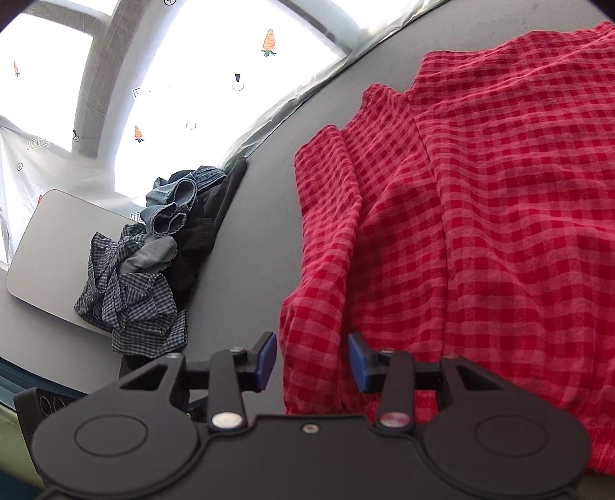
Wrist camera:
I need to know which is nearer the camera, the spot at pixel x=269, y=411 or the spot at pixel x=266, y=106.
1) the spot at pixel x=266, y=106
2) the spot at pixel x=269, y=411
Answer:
2
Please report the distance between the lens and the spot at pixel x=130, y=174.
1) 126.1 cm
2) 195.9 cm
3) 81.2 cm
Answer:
3
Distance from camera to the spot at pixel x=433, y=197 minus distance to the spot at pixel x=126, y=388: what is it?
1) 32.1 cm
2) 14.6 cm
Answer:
2
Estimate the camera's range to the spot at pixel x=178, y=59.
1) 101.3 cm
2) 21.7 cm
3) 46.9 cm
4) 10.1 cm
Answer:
3
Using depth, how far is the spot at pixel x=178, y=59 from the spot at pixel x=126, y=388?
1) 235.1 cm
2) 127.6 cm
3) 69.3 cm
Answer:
3
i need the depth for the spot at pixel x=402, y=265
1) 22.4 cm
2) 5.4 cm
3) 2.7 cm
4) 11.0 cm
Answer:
1
